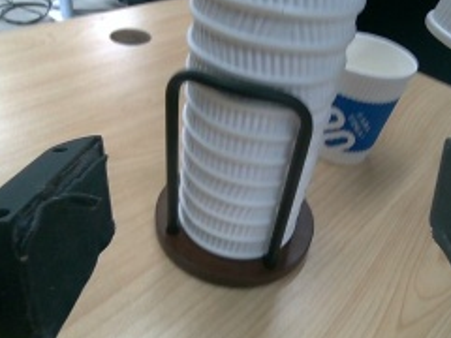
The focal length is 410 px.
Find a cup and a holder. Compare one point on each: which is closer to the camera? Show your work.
Cup: pixel (356, 130), depth ~ 32.7 cm
Holder: pixel (230, 273), depth ~ 23.9 cm
Compare the depths: 23.9 < 32.7
Closer: holder
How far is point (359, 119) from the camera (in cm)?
31.9
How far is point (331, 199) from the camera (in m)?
0.32
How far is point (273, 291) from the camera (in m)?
0.25
